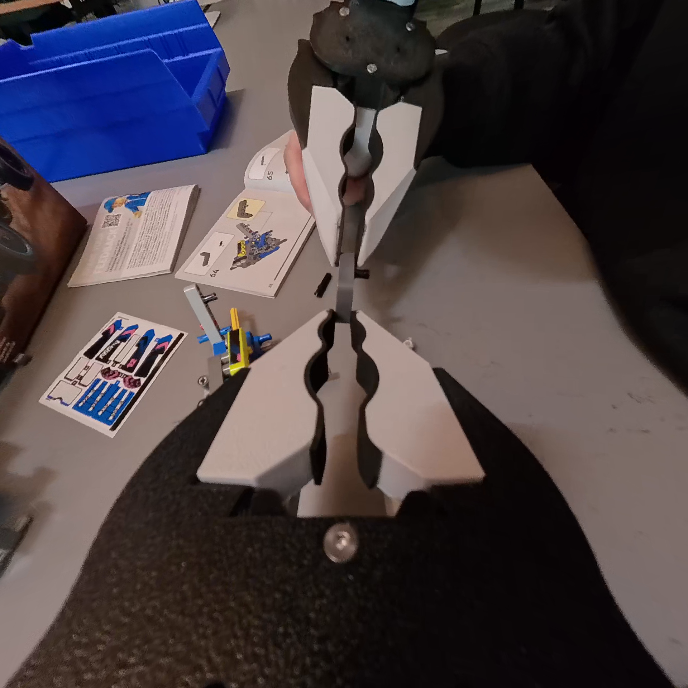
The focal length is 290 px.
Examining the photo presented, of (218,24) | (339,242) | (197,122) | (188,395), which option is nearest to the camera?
(339,242)

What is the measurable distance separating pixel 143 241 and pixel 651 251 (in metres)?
0.40

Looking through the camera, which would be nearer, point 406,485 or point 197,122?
point 406,485

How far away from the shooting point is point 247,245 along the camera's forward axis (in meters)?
0.27

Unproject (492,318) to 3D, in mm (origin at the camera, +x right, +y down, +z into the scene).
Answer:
(101, -18, 197)

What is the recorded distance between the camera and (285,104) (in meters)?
0.42

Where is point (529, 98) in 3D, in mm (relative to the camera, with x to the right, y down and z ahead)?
(160, -212, 250)

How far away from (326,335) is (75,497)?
18.8 centimetres

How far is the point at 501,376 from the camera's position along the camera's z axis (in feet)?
0.58

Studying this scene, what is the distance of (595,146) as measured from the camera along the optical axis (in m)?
0.22

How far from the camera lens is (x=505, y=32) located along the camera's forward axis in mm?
241

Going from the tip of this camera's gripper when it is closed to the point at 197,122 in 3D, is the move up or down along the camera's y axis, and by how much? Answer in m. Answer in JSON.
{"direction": "up", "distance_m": 0.248}

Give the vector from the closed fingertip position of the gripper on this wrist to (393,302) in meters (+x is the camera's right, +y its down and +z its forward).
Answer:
(0.037, -0.016, 0.062)

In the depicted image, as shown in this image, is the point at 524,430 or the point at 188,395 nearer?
the point at 524,430

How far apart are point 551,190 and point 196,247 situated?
345 mm

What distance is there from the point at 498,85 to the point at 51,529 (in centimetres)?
44.7

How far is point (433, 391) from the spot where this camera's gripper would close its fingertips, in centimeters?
7.6

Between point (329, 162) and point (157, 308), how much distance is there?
0.19 meters

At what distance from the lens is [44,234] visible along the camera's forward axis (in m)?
0.27

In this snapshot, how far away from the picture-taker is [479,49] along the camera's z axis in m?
0.24

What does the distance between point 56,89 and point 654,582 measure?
0.59m

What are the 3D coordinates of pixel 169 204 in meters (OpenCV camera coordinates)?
(-0.187, -0.149, 0.309)

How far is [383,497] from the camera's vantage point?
151mm

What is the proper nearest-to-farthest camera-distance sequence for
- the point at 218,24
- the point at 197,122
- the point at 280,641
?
the point at 280,641
the point at 197,122
the point at 218,24

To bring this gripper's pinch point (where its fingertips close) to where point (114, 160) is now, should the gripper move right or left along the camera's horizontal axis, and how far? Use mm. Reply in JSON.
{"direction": "left", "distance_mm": 297}

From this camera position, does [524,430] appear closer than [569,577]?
No

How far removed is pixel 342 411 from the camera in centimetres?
17.8
